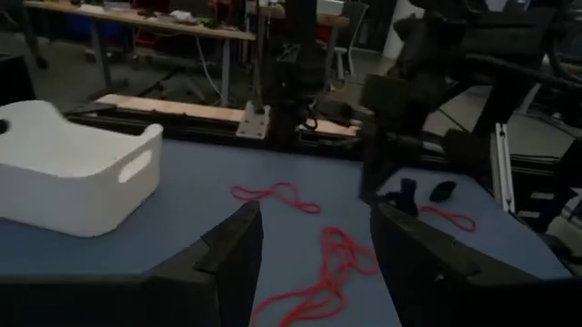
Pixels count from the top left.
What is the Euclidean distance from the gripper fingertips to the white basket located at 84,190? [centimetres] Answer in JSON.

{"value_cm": 26.0}

